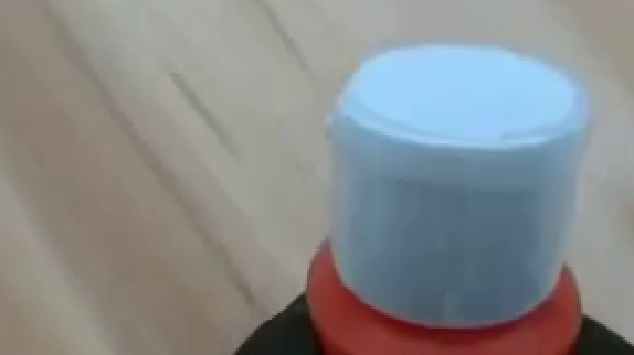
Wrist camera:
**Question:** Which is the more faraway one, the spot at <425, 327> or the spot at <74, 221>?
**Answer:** For the spot at <425, 327> versus the spot at <74, 221>, the deeper object is the spot at <74, 221>.

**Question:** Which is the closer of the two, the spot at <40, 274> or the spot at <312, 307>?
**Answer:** Comparing how far the spot at <40, 274> and the spot at <312, 307> are from the camera, the nearer is the spot at <312, 307>.

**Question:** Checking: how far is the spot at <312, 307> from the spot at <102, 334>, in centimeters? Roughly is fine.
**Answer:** Straight-line distance, the spot at <312, 307> to the spot at <102, 334>: 10 cm.

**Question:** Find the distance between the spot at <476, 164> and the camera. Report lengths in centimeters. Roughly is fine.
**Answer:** The spot at <476, 164> appears at a camera distance of 7 cm.

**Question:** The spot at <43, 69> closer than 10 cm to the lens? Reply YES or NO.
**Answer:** NO

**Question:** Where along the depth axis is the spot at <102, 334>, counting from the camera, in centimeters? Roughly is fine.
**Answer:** In this image, the depth of the spot at <102, 334> is roughly 17 cm.

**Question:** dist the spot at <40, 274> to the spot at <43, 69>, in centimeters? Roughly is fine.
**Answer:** The distance separating the spot at <40, 274> and the spot at <43, 69> is roughly 5 cm.

